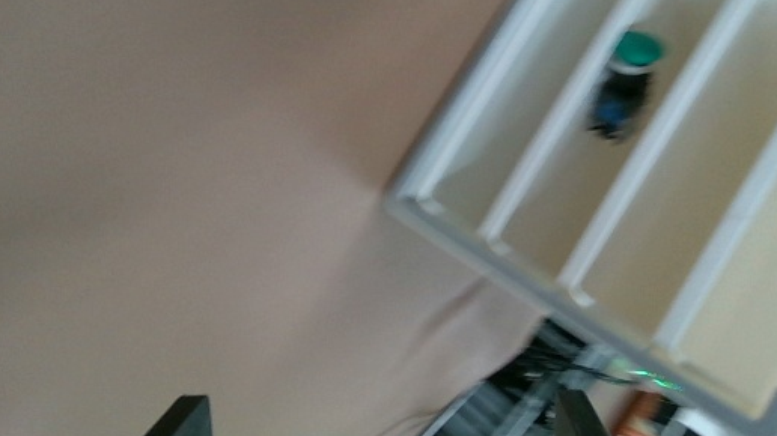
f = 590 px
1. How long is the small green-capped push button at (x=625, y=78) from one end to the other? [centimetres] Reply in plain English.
Along its longest axis, the small green-capped push button at (x=625, y=78) measures 8.0 centimetres.
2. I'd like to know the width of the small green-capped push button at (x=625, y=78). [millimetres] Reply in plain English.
The true width of the small green-capped push button at (x=625, y=78) is 35 millimetres.
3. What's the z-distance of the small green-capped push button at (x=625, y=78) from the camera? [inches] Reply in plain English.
Along the camera's viewing axis, the small green-capped push button at (x=625, y=78) is 16.3 inches out.
